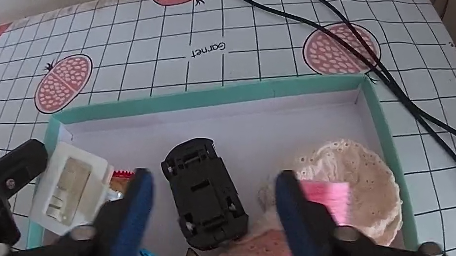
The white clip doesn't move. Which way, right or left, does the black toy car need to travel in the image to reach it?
Left

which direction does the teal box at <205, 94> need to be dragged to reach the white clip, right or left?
Left

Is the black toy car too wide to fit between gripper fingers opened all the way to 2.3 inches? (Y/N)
N

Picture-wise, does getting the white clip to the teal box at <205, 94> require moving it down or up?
Up

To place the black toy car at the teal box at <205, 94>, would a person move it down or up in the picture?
Up

